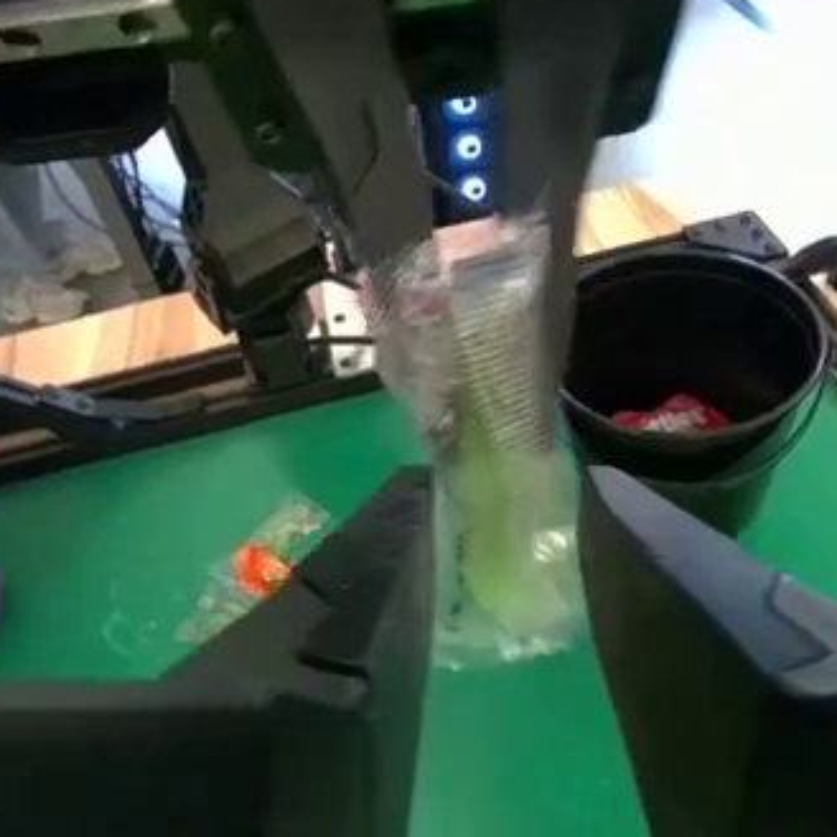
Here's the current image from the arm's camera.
Right now, the black bowl seen at x=756, y=326 is forty-one centimetres from the gripper tips.
